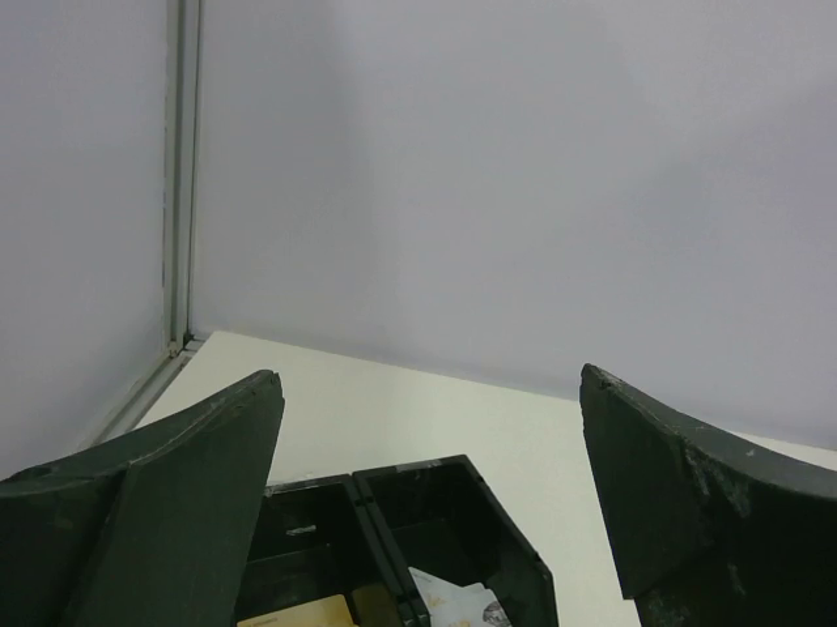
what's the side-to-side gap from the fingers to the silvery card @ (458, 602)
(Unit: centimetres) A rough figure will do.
Should be 3 cm to the right.

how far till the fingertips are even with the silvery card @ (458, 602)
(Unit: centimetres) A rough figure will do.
It's 1 cm.

